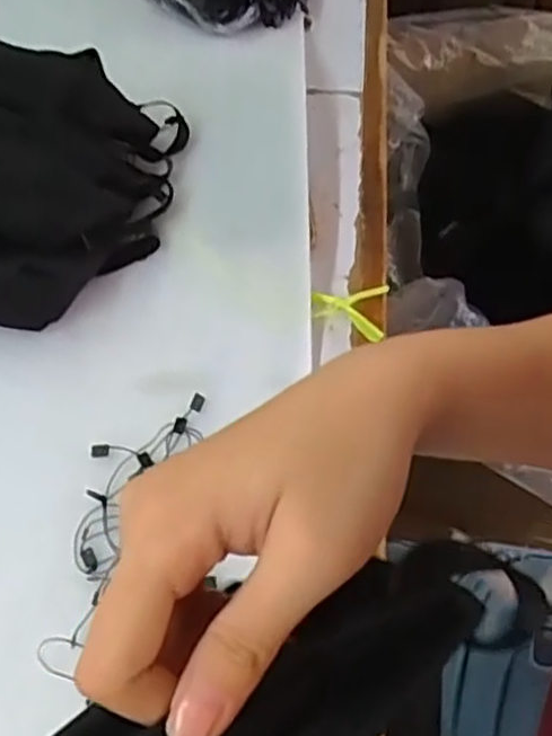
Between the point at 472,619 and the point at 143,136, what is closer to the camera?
the point at 472,619

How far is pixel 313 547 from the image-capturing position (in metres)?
0.199

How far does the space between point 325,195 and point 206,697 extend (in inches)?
16.86

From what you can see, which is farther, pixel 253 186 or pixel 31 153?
pixel 253 186

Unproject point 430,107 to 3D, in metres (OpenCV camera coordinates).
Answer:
(0.190, -0.319, 0.957)

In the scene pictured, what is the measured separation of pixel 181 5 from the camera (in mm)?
629

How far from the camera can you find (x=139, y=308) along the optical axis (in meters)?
0.510

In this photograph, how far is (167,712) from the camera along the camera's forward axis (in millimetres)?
197

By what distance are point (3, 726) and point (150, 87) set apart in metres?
0.446

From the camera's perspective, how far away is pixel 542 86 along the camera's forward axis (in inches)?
37.80

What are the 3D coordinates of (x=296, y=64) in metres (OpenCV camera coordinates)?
(0.016, -0.235, 0.608)

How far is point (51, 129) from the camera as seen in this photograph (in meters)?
0.495

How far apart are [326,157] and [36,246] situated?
8.81 inches

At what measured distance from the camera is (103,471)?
1.474 feet

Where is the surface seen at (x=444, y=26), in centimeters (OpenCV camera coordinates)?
(19.0, -38.6, 88.6)

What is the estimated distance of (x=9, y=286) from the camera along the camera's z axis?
0.477 metres

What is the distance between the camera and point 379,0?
658 mm

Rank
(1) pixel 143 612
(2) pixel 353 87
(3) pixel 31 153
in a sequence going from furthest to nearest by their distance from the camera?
(2) pixel 353 87
(3) pixel 31 153
(1) pixel 143 612

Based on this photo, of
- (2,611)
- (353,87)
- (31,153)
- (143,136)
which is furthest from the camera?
(353,87)

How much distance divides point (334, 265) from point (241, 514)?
1.146ft

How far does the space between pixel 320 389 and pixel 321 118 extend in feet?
1.359

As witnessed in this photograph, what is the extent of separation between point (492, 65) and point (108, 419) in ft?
2.207

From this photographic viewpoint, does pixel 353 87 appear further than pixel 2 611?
Yes
